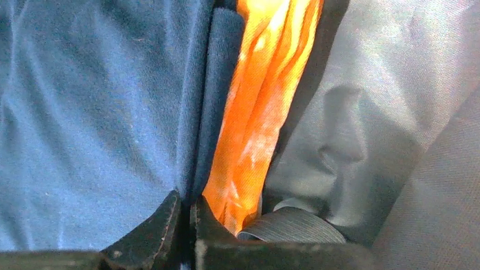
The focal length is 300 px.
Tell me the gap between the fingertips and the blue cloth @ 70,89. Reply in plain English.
Something like 3.9 in.

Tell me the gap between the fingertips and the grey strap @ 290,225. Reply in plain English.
Something like 2.0 in.

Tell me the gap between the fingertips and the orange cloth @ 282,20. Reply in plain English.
Something like 3.6 in.

